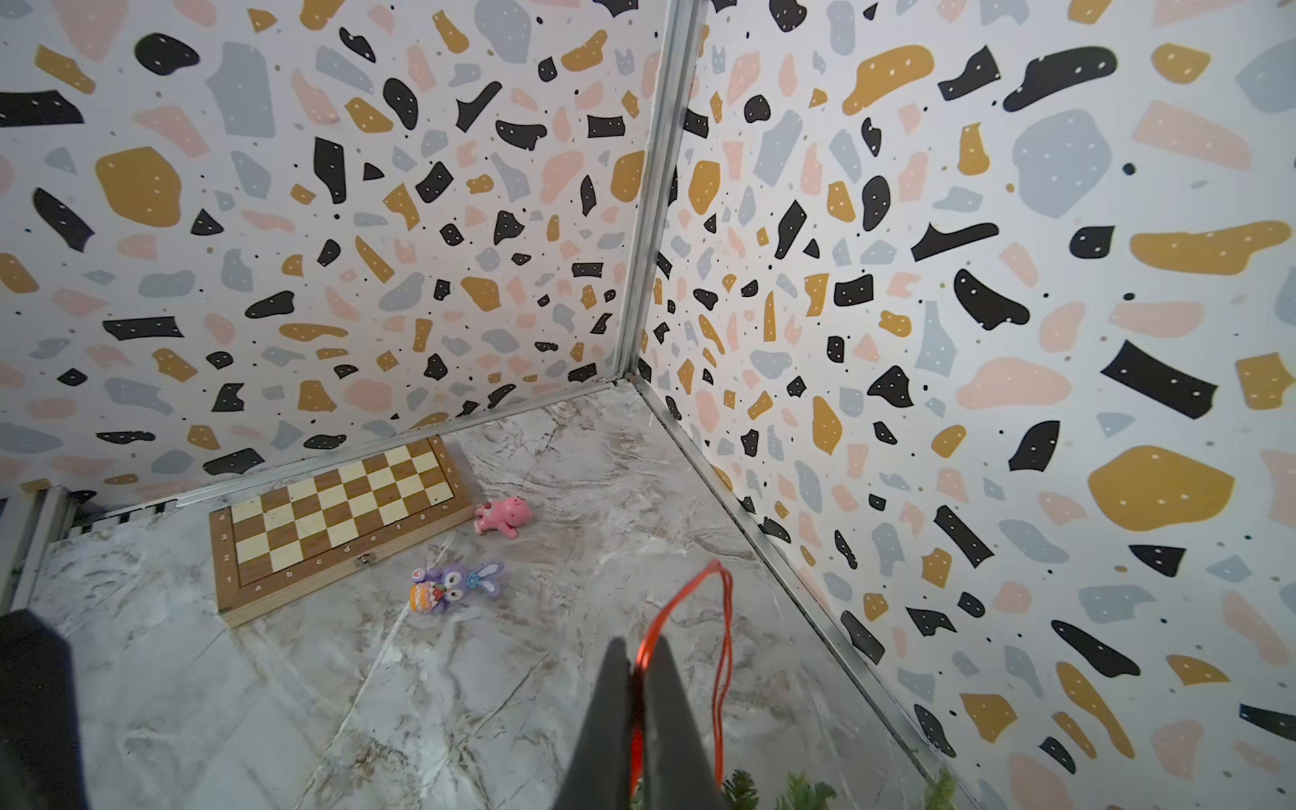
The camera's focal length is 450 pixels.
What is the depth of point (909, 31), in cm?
36.5
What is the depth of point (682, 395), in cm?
74.2
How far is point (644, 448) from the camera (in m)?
0.698
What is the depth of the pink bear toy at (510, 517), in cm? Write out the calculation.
Physical size ≈ 6.6 cm
Opposite edges: (476, 517), (531, 517)
Size in the image = 531 - 476 = 55 px
Depth = focal length · physical size / size in the image = 450 · 6.6 / 55 = 54.0 cm
